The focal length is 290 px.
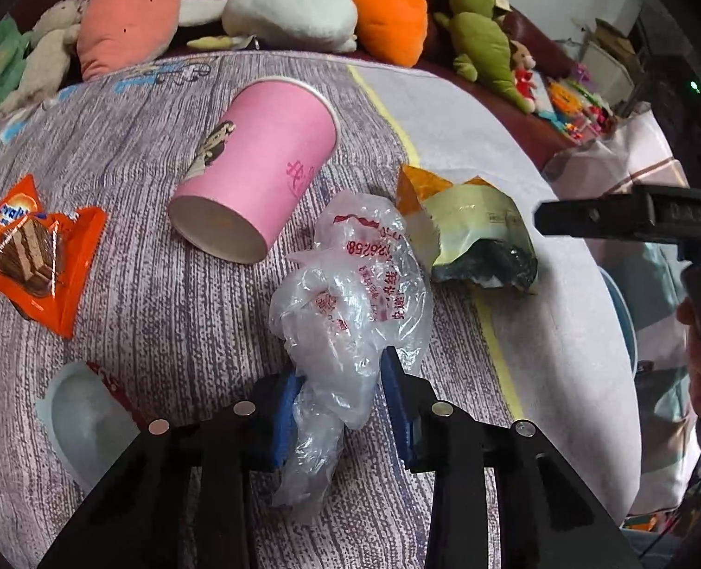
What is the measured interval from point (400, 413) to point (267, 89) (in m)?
0.155

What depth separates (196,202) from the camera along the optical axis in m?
0.097

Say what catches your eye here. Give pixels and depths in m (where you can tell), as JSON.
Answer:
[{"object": "crumpled clear plastic bag", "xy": [353, 300]}, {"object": "cloth-covered table", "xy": [162, 309], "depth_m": 0.116}, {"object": "pink paper cup", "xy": [255, 170], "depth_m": 0.105}, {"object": "orange wafer wrapper", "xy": [37, 258]}]

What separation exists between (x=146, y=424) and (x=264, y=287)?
0.090m

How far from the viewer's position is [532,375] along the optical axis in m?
0.159

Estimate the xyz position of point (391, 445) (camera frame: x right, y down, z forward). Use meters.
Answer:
(0.020, 0.075, 0.118)

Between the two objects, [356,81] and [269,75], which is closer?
[269,75]

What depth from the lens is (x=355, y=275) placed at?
0.107 metres

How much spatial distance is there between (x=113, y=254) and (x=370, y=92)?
0.301 metres

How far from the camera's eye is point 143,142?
0.161 meters

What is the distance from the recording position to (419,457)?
2.45 inches

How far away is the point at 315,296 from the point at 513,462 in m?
0.082

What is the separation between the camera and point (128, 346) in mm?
103

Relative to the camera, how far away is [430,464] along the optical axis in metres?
0.062

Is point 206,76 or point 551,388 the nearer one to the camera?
point 551,388

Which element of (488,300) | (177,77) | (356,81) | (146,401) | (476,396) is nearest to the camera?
(146,401)

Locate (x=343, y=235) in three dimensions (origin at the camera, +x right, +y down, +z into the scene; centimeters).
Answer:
(-0.3, -2.1, 12.2)

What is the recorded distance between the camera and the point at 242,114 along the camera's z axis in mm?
110
